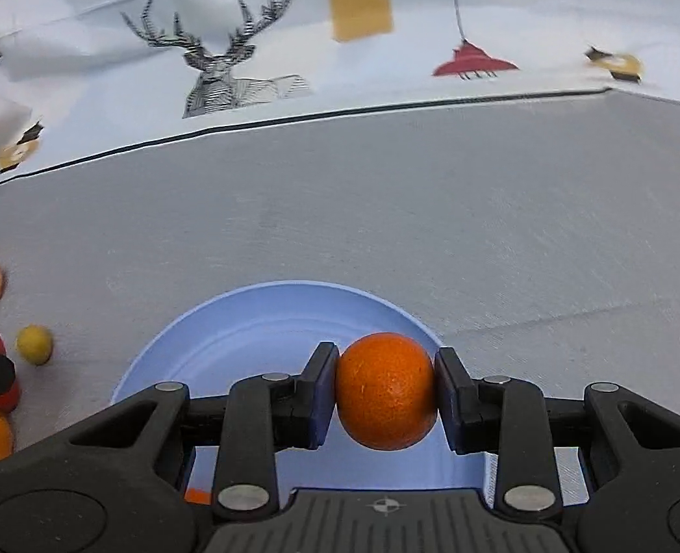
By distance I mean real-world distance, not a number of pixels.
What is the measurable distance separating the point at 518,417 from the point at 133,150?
420mm

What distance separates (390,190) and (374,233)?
4.0cm

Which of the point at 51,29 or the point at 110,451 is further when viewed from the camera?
the point at 51,29

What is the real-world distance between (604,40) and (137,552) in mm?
555

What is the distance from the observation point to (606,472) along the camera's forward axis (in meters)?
0.068

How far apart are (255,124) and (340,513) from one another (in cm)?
39.0

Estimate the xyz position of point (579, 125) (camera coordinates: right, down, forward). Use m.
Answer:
(0.197, -0.124, 0.352)

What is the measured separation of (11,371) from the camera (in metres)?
0.176

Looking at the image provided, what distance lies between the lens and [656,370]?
235 mm

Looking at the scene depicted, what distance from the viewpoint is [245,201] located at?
0.355m

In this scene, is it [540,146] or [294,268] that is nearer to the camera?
[294,268]

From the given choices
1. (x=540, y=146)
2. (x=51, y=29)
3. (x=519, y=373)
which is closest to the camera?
(x=519, y=373)

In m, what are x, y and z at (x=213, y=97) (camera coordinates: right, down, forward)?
(-0.126, -0.170, 0.438)

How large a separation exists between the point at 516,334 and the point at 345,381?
0.554ft

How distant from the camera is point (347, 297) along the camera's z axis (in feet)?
0.883

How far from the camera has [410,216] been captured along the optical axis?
327mm

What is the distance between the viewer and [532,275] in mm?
287

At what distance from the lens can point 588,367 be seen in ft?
0.806

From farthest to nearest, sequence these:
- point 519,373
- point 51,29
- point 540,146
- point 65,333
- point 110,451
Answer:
1. point 51,29
2. point 540,146
3. point 65,333
4. point 519,373
5. point 110,451

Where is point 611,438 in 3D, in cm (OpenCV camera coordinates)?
(4.5, 2.8, 7.0)

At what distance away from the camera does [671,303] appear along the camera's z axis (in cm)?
25.6

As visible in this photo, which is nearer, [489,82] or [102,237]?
[102,237]

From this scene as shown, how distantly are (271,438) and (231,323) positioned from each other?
0.686 ft
